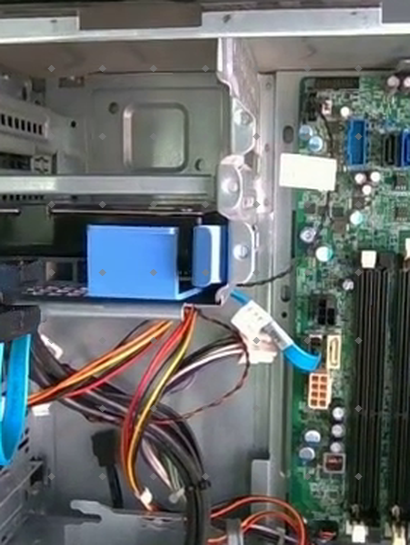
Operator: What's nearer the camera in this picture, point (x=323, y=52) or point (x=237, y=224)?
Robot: Point (x=237, y=224), I think.
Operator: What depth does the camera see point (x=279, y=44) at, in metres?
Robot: About 0.247 meters from the camera.
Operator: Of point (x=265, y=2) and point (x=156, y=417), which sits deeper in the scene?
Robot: Probably point (x=156, y=417).
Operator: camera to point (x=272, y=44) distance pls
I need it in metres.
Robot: The camera is 0.248 meters from point (x=272, y=44).
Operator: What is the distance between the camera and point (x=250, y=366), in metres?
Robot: Approximately 0.318 meters.
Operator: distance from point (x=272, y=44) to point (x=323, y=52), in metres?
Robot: It's about 0.026 meters.
